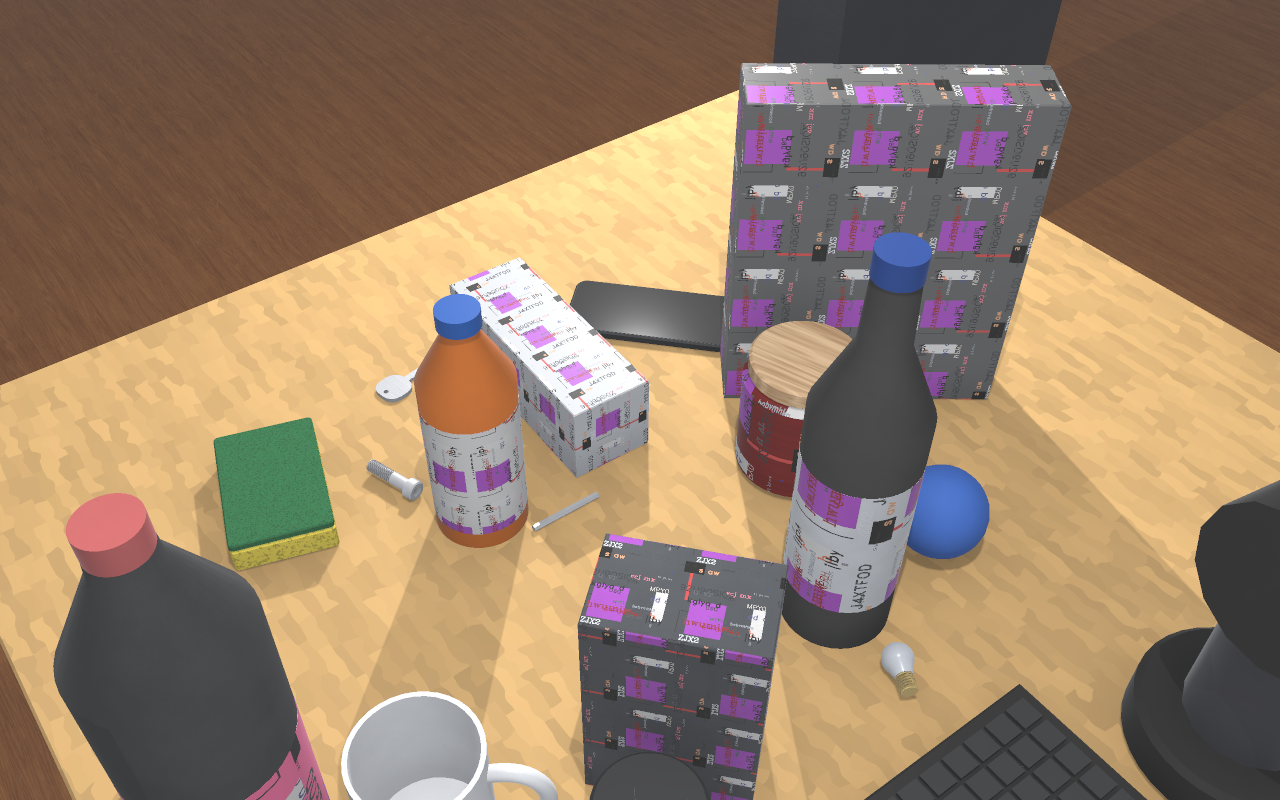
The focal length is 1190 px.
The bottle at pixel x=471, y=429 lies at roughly seventy-seven centimetres from the camera.
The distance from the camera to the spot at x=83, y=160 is two hundred seventy-three centimetres.
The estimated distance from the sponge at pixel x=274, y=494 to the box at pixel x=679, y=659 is thirty-eight centimetres.
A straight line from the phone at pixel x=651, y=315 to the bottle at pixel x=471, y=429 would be thirty centimetres long.
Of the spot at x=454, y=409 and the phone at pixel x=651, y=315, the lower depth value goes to the spot at x=454, y=409.
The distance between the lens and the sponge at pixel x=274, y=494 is eighty-five centimetres.
